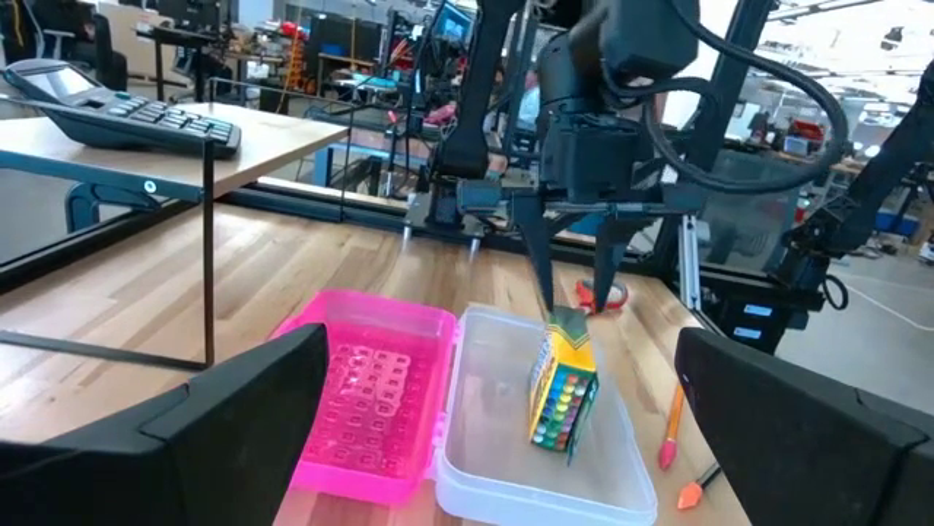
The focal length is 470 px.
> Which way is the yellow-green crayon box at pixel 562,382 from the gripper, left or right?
right
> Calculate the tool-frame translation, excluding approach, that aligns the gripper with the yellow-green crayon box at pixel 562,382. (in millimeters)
right: 53 mm / down: 131 mm
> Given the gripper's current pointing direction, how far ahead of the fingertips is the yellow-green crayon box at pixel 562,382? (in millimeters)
about 185 mm
